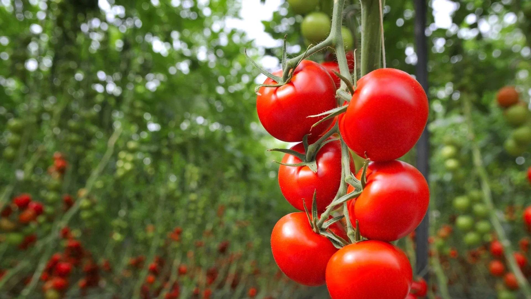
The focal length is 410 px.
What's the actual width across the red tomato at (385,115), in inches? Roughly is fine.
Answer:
Best guess: 3in.
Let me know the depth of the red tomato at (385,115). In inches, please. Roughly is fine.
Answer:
About 11in from the camera.
